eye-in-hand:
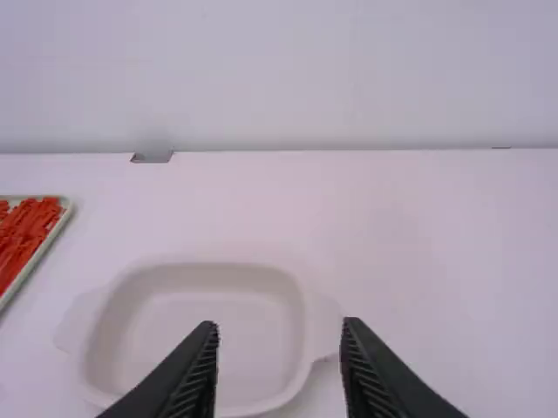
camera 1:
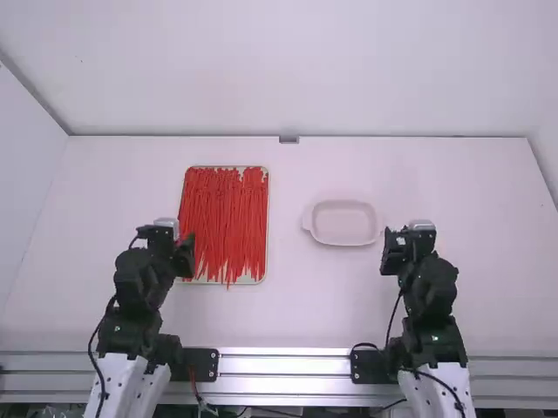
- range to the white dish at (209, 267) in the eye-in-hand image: 341 mm
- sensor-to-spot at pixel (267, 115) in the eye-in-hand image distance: 540 mm
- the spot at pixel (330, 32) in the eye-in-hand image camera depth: 456 mm
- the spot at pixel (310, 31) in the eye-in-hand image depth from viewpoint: 457 mm
